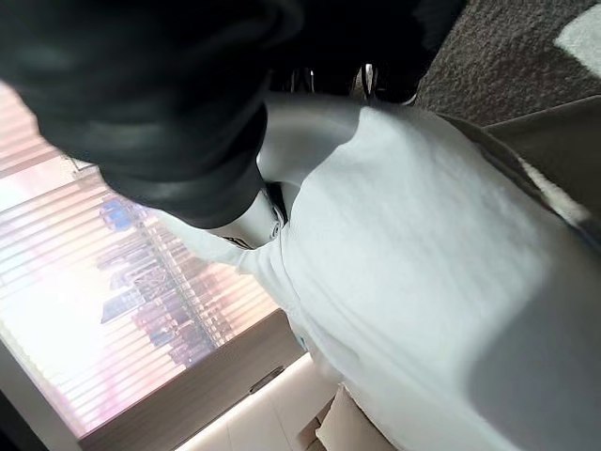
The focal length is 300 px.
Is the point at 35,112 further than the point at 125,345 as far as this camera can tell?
No

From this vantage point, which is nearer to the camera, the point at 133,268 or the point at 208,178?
the point at 208,178

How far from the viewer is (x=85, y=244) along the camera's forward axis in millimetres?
1115

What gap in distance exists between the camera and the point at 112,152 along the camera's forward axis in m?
0.07

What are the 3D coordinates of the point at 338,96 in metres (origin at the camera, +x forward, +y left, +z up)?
(0.094, -0.016, 0.045)

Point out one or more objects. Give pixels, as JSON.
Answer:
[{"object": "white fabric", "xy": [423, 263]}, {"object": "window blind", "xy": [114, 310]}]

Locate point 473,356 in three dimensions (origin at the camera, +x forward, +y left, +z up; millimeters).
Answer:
(94, -59, -37)

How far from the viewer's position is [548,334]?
0.09m

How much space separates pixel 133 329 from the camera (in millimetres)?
1196

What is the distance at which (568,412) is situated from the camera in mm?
95

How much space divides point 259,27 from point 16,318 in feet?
4.61

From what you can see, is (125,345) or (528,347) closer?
(528,347)

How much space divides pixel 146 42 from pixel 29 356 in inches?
56.91

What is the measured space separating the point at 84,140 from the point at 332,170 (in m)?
0.07

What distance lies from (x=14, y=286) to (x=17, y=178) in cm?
37.3

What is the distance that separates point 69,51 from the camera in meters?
0.05

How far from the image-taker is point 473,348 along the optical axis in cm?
9.3

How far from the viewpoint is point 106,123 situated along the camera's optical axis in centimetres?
6.2
